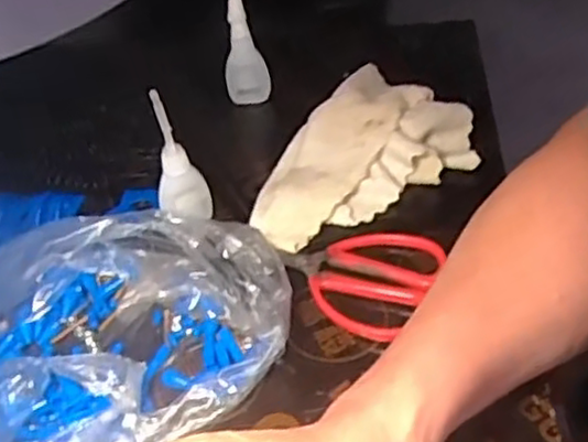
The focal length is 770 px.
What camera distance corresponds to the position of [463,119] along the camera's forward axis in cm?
56.6

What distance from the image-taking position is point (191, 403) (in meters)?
0.419

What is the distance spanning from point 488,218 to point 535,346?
0.081 m

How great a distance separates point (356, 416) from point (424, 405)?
0.103 feet

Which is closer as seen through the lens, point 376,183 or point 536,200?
point 536,200

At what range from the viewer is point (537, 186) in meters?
0.433

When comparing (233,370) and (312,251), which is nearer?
(233,370)

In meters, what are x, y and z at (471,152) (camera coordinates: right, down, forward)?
(0.127, -0.049, 0.554)

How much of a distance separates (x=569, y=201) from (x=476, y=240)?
5.4 centimetres

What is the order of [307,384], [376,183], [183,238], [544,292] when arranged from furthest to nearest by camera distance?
[376,183] → [183,238] → [307,384] → [544,292]

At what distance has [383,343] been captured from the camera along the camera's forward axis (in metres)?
0.449

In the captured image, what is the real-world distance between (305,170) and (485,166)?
13.0cm

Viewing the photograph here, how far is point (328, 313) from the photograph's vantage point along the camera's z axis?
46.6 cm

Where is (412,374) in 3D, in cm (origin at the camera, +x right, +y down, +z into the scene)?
(5.4, 7.0, 35.6)

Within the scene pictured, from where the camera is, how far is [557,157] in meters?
0.440

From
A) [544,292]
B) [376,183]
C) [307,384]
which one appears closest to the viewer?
[544,292]

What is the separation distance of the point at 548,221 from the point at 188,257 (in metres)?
0.216

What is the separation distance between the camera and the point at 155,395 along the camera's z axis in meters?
0.435

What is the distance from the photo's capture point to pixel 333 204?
52.6cm

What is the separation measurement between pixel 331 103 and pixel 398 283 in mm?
161

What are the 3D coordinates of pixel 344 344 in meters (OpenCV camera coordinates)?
(0.029, 0.072, 0.454)

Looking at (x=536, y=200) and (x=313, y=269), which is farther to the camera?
(x=313, y=269)

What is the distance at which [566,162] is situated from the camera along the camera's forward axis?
43.4 cm
